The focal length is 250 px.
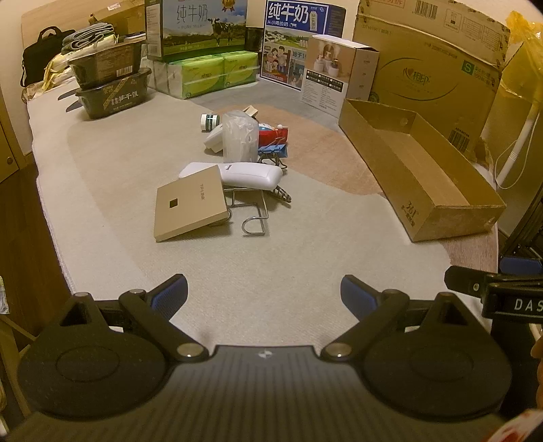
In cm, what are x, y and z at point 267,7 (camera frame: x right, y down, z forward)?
(0.9, -61.3, 56.7)

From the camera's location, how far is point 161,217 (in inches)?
10.79

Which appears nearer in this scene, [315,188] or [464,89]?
[315,188]

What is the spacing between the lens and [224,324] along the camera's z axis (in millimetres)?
208

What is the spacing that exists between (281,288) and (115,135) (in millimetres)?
433

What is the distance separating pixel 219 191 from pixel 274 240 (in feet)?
0.269

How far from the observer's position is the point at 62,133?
17.31 inches

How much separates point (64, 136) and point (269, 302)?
573 millimetres

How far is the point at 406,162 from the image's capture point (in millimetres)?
438

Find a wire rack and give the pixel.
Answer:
(253, 218)

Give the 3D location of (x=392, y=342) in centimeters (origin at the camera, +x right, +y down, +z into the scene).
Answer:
(3.6, 3.5, 5.7)

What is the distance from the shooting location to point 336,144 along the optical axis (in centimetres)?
45.3

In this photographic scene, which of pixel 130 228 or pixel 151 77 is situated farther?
pixel 151 77

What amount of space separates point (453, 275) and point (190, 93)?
0.629 meters

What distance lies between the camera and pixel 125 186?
0.324 meters

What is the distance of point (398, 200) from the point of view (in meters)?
0.324

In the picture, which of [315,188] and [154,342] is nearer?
[154,342]

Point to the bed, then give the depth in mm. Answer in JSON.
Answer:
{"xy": [288, 272], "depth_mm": 253}

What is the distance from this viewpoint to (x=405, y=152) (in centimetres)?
46.8
